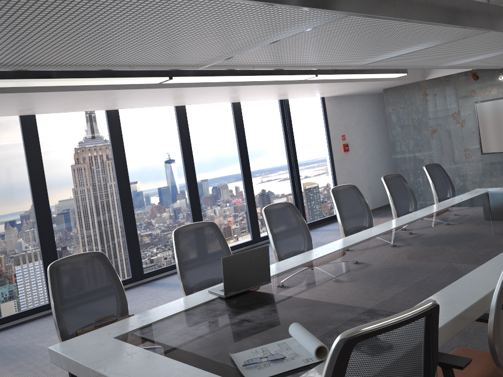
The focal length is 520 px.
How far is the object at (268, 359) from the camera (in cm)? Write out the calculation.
Edges: (242, 365), (285, 356)
Actual size ≈ 19.5 cm
Size in pixels = √((285 - 242)² + (365 - 356)²) = 44 px
Distance = focal length × actual size / size in pixels = 520 × 19.5 / 44 = 230.5 cm
